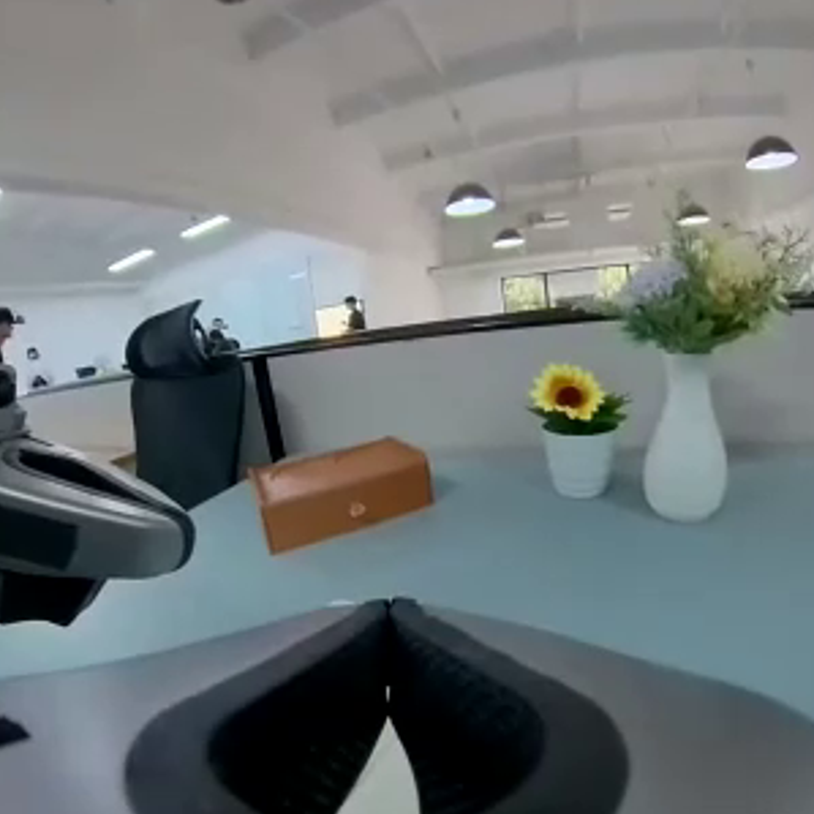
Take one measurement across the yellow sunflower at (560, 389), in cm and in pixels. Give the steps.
Real size ≈ 9.3 cm
Opposite edges: (533, 383), (602, 399)
Size in pixels = √((602 − 533)² + (399 − 383)²) = 71 px
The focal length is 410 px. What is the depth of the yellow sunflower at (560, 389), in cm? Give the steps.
Depth = focal length × real size / size in pixels = 410 × 9.3 / 71 = 53.7 cm
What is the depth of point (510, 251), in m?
5.55
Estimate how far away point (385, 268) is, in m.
5.30
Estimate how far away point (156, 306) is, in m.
5.34
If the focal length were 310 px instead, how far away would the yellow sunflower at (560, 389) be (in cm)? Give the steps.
Depth = focal length × real size / size in pixels = 310 × 9.3 / 71 = 40.6 cm
